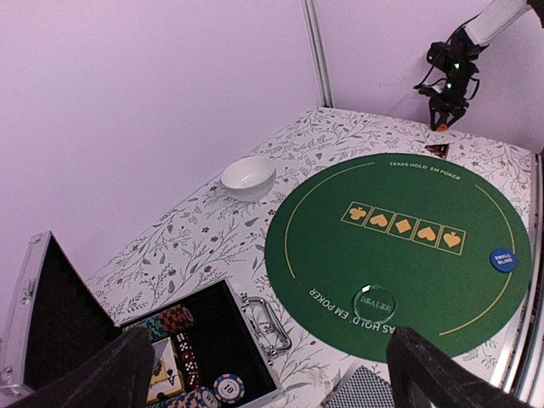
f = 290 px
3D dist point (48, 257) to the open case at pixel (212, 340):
25.0 centimeters
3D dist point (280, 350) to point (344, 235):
22.4 centimeters
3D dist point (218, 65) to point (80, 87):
33.3 centimeters
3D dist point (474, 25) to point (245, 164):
60.6 centimeters
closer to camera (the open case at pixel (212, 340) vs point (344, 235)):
The open case at pixel (212, 340)
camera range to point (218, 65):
64.7 centimeters
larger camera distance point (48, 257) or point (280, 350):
Point (280, 350)
